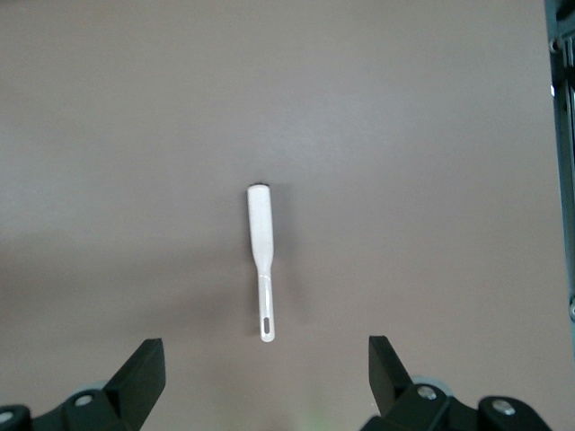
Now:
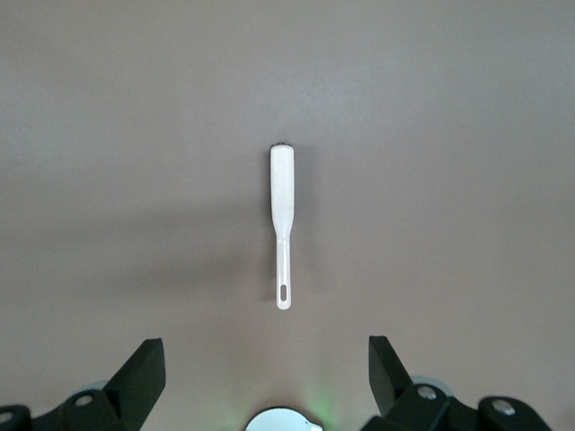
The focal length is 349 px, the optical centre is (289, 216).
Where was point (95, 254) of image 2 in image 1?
[87, 297]
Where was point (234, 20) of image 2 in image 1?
[210, 76]
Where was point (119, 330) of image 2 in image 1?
[110, 372]
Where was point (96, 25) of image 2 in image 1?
[86, 88]
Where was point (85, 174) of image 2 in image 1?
[77, 221]
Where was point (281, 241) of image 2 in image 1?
[262, 275]
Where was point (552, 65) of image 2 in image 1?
[504, 99]
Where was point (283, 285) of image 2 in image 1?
[266, 318]
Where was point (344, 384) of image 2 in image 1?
[336, 416]
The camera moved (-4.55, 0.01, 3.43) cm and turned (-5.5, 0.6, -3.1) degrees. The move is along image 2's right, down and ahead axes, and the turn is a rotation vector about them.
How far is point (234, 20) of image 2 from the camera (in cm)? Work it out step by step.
Match in image 1: (210, 76)
Lens distortion: small
With the camera's turn undone = (210, 76) rotated by (5.5, -0.6, 3.1) degrees = (211, 31)
Shift in x = 211 - 234 = -23 px
Pixels from centre = 211 - 289 = -78 px
Depth = (focal length · move right - pixels from centre · move ahead) / shift = (349 · (-4.55) - (-78) · 3.43) / (-23) = (-1587.95 - (-267.54)) / (-23) = -1320.41 / (-23) = 57.4 cm
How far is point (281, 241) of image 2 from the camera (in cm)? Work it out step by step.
Match in image 1: (262, 275)
Lens distortion: small
With the camera's turn undone = (262, 275) rotated by (5.5, -0.6, 3.1) degrees = (256, 239)
Shift in x = 256 - 281 = -25 px
Pixels from centre = 256 - 289 = -33 px
Depth = (focal length · move right - pixels from centre · move ahead) / shift = (349 · (-4.55) - (-33) · 3.43) / (-25) = (-1587.95 - (-113.19)) / (-25) = -1474.76 / (-25) = 59.0 cm
